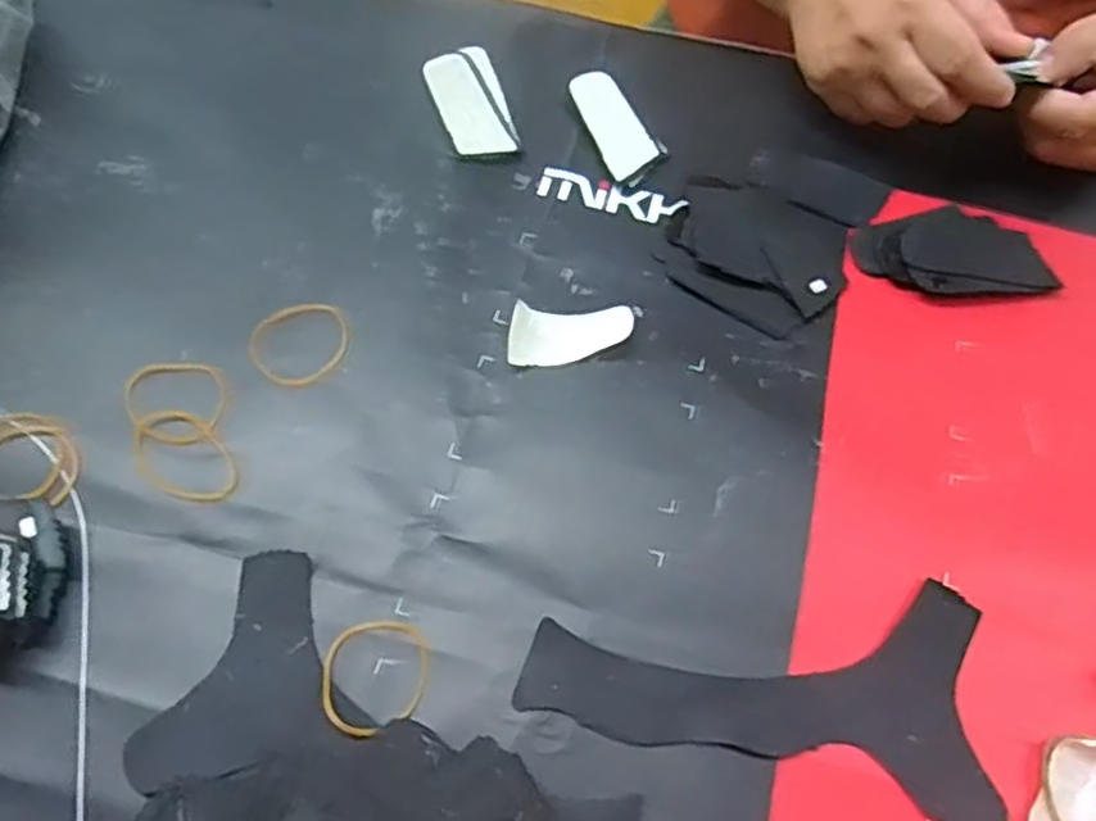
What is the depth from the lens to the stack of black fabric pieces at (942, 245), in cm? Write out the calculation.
Edges: (849, 251), (1038, 252)
True span across the view ≈ 9.6 cm
Span in pixels = √((1038 − 849)² + (252 − 251)²) = 189 px
Focal length ≈ 840 px
Depth = focal length × true span ÷ span in pixels = 840 × 9.6 ÷ 189 = 42.7 cm
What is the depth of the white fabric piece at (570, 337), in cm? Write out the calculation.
Edges: (508, 326), (632, 333)
True span across the view ≈ 5.7 cm
Span in pixels = √((632 − 508)² + (333 − 326)²) = 124 px
Depth = focal length × true span ÷ span in pixels = 840 × 5.7 ÷ 124 = 38.6 cm
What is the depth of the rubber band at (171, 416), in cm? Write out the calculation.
Edges: (124, 401), (228, 401)
True span across the view ≈ 4.6 cm
Span in pixels = 228 − 124 = 104 px
Depth = focal length × true span ÷ span in pixels = 840 × 4.6 ÷ 104 = 37.2 cm
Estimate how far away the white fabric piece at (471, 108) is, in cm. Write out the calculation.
Edges: (450, 52), (492, 156)
True span across the view ≈ 6.0 cm
Span in pixels = √((492 − 450)² + (156 − 52)²) = 112 px
Depth = focal length × true span ÷ span in pixels = 840 × 6.0 ÷ 112 = 45.0 cm
